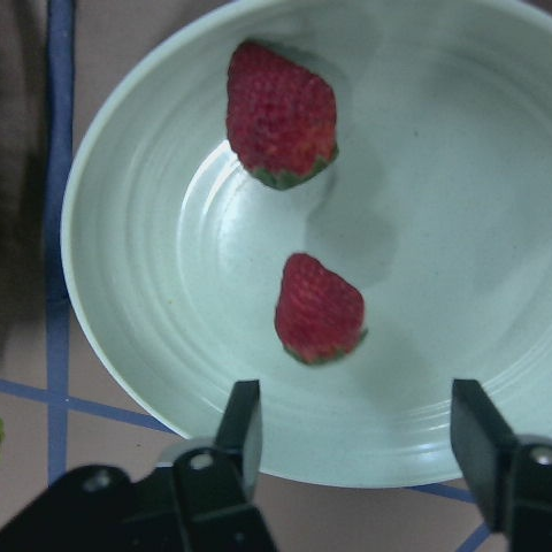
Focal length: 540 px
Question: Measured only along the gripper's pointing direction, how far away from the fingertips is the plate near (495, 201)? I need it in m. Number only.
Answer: 0.028

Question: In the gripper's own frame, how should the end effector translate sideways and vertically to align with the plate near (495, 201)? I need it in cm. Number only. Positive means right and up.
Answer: [+4.5, +5.8]

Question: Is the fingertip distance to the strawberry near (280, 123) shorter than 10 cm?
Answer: Yep.

